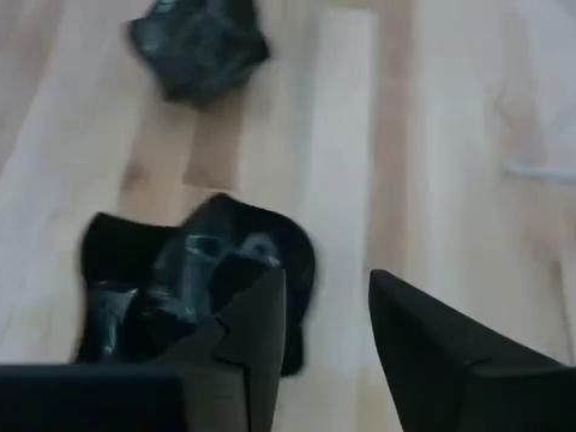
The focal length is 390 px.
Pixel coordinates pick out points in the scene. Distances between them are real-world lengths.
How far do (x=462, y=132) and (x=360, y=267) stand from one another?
13.5 cm

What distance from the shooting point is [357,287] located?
0.826ft

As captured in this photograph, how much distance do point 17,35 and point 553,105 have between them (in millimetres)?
447

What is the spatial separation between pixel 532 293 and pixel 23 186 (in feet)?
1.173

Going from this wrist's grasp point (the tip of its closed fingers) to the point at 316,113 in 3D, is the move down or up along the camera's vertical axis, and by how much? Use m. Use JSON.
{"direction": "up", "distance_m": 0.099}

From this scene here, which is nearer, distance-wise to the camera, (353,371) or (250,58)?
(353,371)

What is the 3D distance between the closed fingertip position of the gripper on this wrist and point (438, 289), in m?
0.168

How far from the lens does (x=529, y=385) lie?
0.045m

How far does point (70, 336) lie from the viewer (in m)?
0.241

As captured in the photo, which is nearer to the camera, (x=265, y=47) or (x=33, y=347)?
(x=33, y=347)

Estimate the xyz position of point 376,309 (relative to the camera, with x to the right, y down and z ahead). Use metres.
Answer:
(0.022, 0.023, 0.097)

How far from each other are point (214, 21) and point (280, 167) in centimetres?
11.5

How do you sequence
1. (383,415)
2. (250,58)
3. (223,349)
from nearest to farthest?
1. (223,349)
2. (383,415)
3. (250,58)

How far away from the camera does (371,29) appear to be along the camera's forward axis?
0.334 m

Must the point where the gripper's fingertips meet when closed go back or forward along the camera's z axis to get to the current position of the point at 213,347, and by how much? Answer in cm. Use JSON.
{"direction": "back", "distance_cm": 4.6}

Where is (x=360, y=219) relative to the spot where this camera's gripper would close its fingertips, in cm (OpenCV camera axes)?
(3.9, -1.7, 16.0)

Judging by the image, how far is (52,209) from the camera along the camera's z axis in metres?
0.273

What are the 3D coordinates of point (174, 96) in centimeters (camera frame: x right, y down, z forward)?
(-8.2, -8.7, 28.2)

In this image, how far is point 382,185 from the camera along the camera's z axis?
279 mm

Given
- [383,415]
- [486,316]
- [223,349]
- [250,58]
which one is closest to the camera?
[223,349]

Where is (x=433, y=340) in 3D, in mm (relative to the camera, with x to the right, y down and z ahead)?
(25, 22, 67)

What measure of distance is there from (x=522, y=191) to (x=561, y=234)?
0.125ft

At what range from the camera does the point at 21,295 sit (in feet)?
0.822

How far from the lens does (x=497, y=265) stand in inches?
10.08

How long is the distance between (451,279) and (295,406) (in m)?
0.127

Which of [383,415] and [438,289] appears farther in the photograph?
[438,289]

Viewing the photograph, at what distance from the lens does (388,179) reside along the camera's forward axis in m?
0.281
